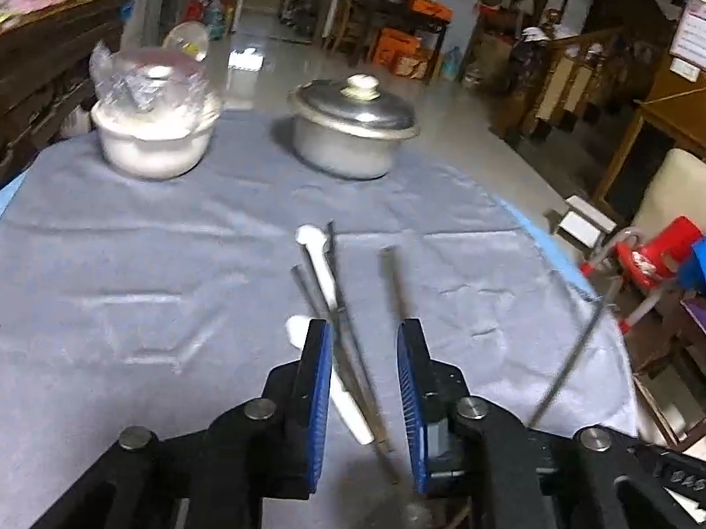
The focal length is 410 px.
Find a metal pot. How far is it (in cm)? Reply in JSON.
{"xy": [352, 125], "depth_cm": 57.0}
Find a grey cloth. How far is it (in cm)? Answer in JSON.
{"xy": [119, 300], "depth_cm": 33.3}
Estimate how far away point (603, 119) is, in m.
3.05
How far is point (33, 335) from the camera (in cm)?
26.4
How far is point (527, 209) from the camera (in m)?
2.26
